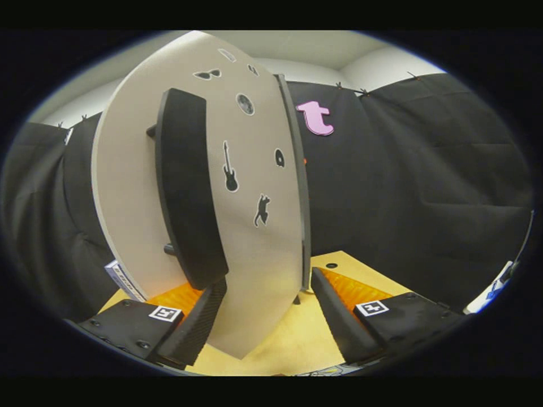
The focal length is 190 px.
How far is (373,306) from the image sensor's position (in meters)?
0.074

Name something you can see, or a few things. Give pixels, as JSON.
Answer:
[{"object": "cabinet door", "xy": [249, 226]}]

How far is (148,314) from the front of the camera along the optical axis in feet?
0.202

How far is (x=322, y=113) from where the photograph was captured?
957 mm

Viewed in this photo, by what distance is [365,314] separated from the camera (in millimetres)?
69

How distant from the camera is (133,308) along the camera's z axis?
62 mm
